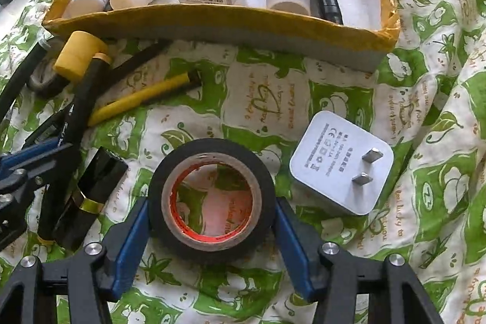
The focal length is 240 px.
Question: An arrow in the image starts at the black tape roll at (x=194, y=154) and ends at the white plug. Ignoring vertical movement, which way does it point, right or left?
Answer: right

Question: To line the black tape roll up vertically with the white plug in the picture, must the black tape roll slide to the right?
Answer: yes

